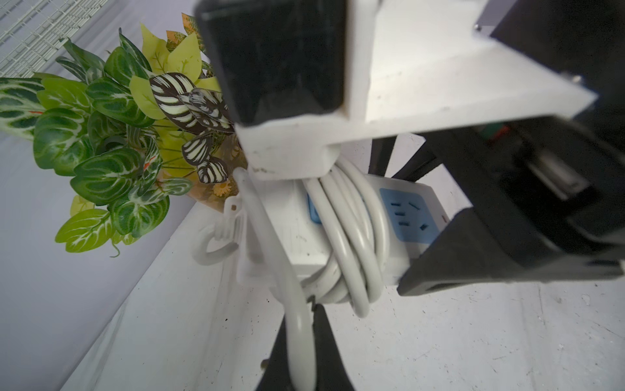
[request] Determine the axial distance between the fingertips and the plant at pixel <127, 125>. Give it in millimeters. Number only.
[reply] 150
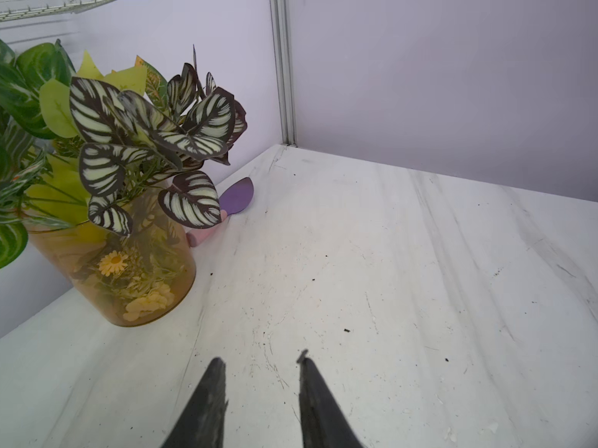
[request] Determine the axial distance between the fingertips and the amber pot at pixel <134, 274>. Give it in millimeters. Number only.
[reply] 182
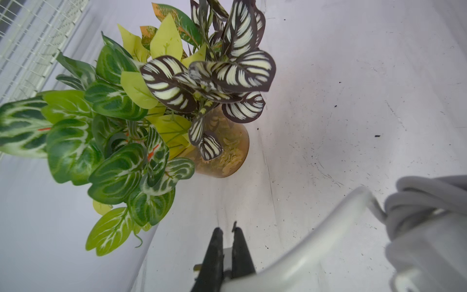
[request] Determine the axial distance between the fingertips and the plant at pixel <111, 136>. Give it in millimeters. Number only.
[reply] 88
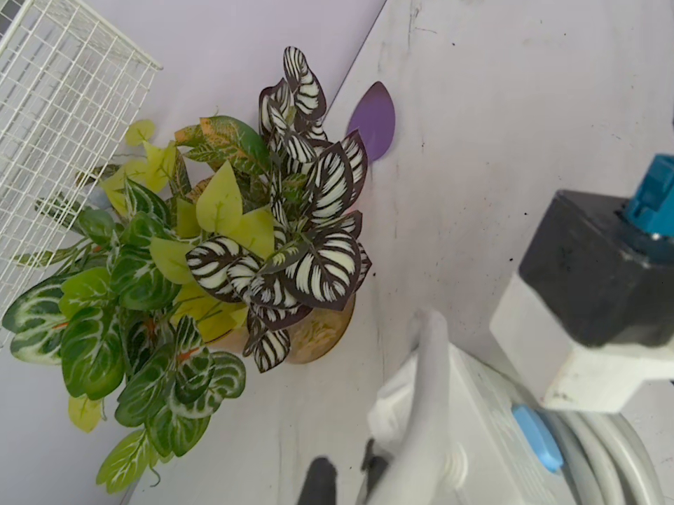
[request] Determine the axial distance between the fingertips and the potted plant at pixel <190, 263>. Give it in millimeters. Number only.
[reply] 202
